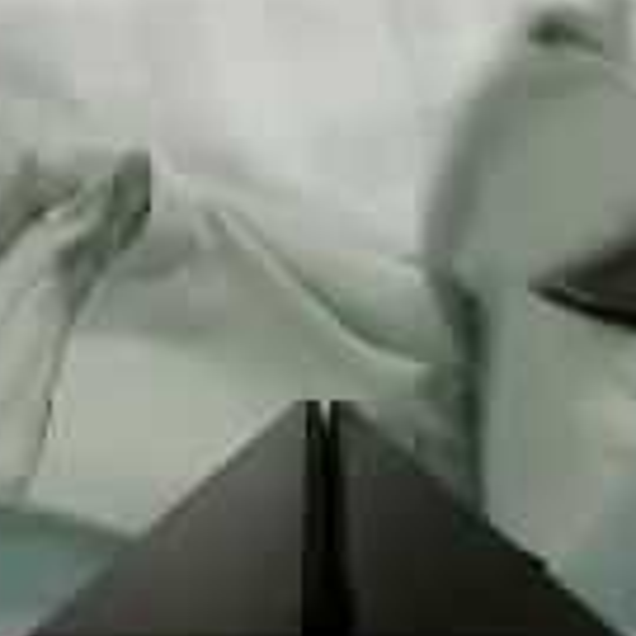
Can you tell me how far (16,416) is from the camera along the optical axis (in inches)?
18.29

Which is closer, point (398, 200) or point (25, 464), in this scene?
point (25, 464)

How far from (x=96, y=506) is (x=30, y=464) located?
33mm

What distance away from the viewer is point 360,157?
0.576 m

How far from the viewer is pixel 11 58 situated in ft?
1.589

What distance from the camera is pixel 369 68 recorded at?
58.8 cm

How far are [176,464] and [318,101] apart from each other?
19.6 centimetres

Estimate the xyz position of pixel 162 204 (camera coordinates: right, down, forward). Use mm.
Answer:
(-69, -50, 502)

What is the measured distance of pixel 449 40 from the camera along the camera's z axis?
0.622 m

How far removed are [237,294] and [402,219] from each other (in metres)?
0.114

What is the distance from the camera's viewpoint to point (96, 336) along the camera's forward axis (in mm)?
489

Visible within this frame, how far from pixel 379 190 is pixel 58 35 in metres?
0.178

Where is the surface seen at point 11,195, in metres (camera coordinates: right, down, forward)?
(-0.128, -0.051, 0.473)

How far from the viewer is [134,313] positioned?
0.499 metres

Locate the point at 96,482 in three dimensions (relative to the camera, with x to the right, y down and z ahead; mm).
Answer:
(-92, 69, 478)

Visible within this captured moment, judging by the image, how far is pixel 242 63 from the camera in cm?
54.7

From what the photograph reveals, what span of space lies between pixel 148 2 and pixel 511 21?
23.1 cm

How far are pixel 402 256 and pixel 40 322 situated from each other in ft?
0.642

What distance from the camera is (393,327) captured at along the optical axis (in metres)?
0.554
